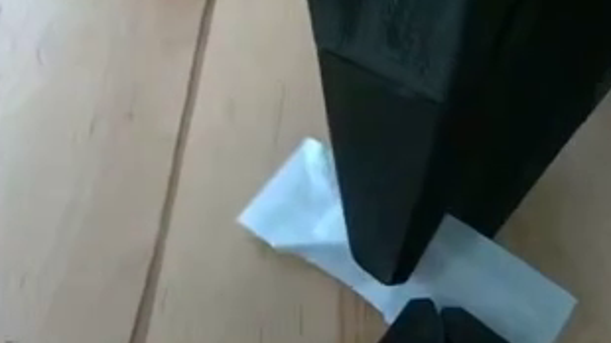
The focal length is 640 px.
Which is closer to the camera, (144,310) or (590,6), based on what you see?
(590,6)

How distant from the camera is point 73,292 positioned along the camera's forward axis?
110mm

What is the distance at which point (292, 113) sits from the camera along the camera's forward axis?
128 mm

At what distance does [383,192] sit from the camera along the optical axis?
0.088m

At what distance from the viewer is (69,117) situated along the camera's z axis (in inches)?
5.14

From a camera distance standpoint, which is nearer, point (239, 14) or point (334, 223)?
point (334, 223)

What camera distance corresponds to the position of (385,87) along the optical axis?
0.076m

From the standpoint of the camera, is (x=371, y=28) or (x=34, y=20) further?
(x=34, y=20)

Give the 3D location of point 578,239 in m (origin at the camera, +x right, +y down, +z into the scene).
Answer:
(0.049, 0.012, 0.108)

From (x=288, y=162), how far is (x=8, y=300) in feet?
0.171

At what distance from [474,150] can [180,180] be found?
0.056 m

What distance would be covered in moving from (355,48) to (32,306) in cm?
7.0

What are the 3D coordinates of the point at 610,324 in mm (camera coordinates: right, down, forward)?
(51, 25, 99)

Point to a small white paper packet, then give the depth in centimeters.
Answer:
(511,288), 10.3 centimeters

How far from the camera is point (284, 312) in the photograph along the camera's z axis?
0.344 ft

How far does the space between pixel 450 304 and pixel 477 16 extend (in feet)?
0.168

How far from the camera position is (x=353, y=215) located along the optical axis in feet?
0.305

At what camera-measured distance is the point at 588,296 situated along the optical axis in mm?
102
